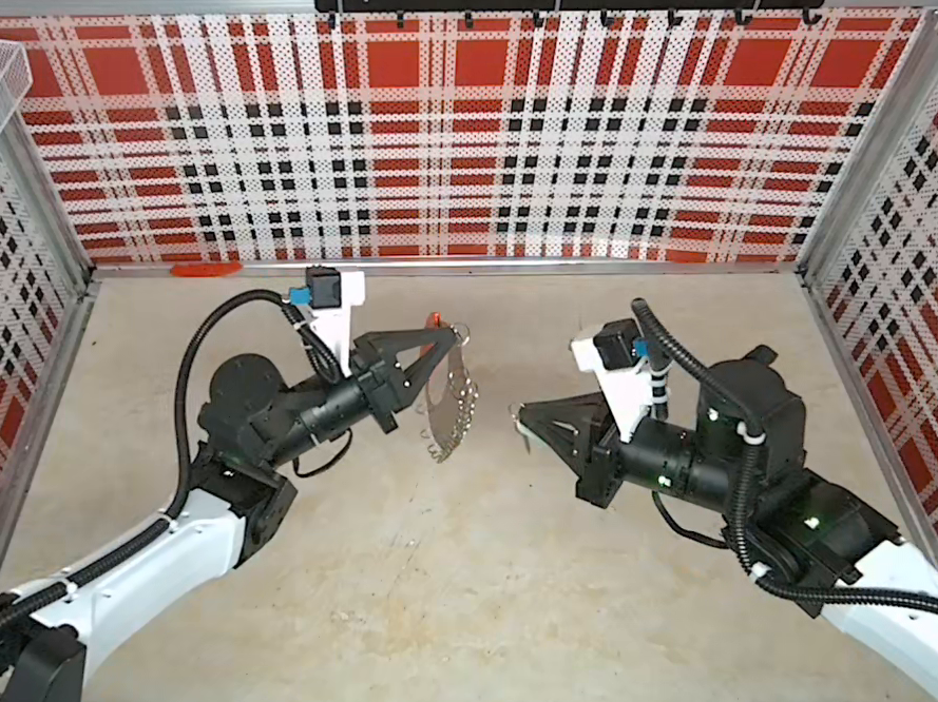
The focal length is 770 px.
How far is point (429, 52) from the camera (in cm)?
101.4
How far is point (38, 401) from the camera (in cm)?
114.5
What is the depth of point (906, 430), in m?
1.050
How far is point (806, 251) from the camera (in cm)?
125.4
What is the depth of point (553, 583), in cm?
90.6
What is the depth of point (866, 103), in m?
1.058
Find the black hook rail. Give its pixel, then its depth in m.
(398, 1), 0.909 m
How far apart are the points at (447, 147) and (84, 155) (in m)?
0.529
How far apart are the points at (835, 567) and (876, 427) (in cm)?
71.4
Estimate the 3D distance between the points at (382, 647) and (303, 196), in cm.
67.7
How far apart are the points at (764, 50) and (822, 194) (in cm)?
29.4
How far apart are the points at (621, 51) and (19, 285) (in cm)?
90.7
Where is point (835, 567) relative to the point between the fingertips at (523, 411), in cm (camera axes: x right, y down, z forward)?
17.6, 8.5, -19.4
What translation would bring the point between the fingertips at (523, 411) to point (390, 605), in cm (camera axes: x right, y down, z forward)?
-12.6, 24.1, 19.1
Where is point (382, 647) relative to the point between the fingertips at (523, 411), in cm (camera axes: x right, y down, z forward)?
-13.5, 27.7, 16.0
